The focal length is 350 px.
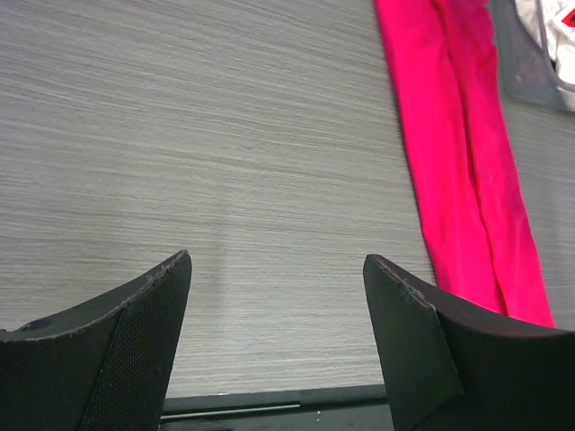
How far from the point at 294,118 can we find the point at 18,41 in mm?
270

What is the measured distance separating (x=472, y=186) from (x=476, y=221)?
0.156 feet

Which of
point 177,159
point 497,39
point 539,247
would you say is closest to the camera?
point 177,159

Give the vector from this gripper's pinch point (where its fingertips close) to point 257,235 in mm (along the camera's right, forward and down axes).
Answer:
(-29, 216, 1)

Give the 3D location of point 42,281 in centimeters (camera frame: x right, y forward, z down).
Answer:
(-20.7, 29.3, 5.4)

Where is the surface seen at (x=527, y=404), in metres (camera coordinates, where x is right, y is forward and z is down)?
(0.039, 0.057, 0.031)

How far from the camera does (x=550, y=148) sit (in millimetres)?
552

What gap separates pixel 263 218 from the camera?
1.214ft

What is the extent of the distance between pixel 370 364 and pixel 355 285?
0.09m

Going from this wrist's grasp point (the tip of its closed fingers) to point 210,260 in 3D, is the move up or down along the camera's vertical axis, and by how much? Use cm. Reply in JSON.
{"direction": "down", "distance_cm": 2.4}

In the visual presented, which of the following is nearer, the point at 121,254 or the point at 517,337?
the point at 517,337

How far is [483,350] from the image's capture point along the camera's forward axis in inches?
2.50

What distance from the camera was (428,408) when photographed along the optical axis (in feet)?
0.29

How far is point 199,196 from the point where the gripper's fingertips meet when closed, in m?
0.22

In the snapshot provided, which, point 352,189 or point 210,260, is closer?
point 210,260

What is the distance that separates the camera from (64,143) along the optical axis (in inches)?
12.44

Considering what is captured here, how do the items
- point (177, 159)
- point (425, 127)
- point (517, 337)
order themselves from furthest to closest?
point (425, 127) → point (177, 159) → point (517, 337)

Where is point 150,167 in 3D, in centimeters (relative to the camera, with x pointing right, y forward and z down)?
(-13.3, 33.9, -4.8)

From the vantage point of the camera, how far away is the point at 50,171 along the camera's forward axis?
0.31 m

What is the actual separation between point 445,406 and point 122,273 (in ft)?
0.98

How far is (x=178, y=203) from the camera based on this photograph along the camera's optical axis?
34.3 cm

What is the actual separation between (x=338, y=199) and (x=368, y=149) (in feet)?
0.26

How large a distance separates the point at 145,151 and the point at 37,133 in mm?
90

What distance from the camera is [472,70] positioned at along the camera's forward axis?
1.614ft

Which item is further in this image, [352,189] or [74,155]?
[352,189]

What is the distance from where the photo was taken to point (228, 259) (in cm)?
35.1

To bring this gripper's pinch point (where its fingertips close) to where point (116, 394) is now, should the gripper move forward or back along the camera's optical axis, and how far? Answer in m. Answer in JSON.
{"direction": "back", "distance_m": 0.068}
